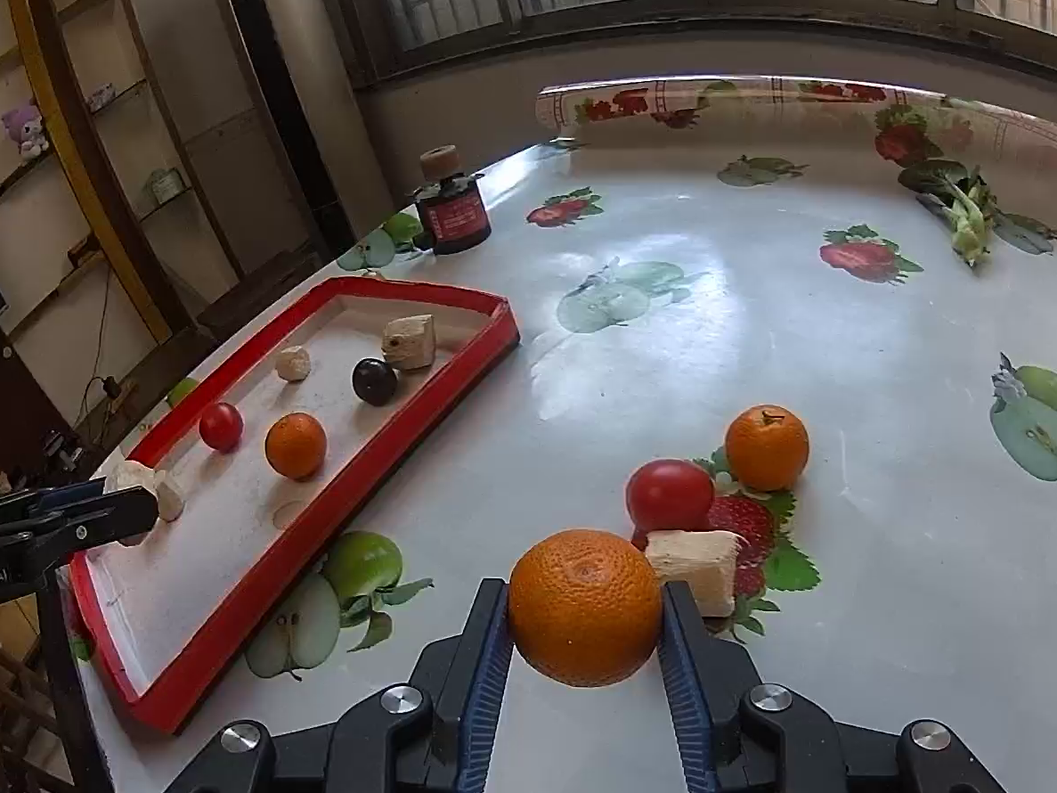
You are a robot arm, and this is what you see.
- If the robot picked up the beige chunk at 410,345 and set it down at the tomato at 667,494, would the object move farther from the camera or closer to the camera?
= closer
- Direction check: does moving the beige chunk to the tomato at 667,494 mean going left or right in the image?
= right
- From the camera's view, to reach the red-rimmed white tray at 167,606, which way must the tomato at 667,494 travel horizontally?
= left
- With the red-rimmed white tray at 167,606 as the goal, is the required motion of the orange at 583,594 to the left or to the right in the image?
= left
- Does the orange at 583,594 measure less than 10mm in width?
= no
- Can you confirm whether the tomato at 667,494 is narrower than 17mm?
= no
